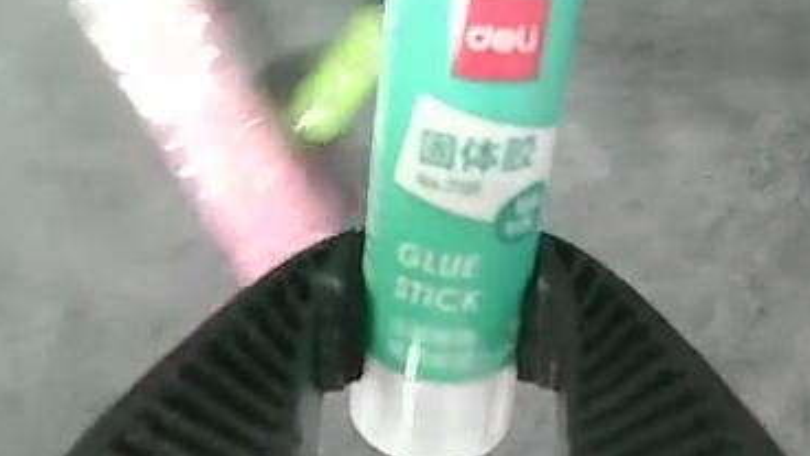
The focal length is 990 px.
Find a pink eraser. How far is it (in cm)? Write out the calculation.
Pixel: (208, 111)
Endpoints: (159, 143), (254, 86)
Apparent size = sqrt((254 - 159)^2 + (143 - 86)^2) = 111 px
True size ≈ 1.8 cm
Distance = focal length * true size / apparent size = 990 * 1.8 / 111 = 16.1 cm
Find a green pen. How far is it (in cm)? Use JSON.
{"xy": [340, 71], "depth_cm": 17.1}
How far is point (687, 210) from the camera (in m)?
0.19
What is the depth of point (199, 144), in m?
0.17
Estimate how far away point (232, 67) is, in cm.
16.3
